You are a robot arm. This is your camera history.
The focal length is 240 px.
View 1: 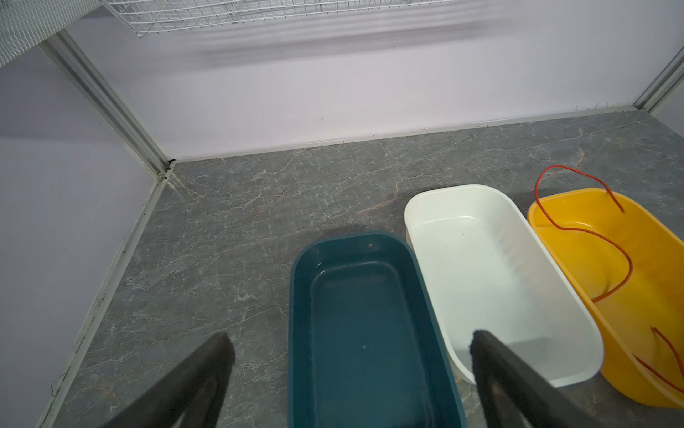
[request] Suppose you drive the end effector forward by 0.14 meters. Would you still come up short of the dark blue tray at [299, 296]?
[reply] Yes.
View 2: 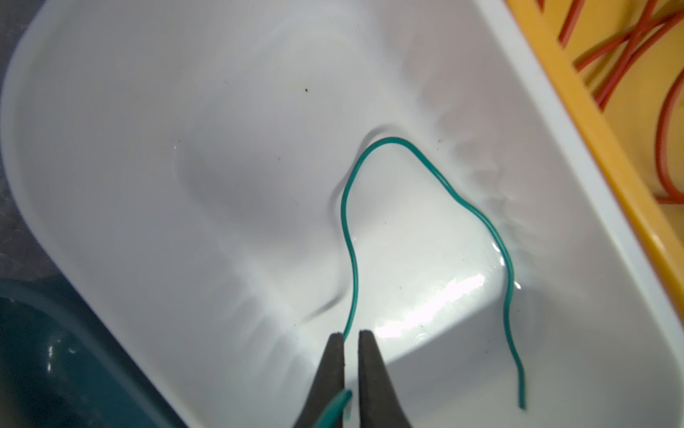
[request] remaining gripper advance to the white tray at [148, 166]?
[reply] 0.064 meters.
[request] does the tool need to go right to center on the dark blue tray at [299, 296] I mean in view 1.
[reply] No.
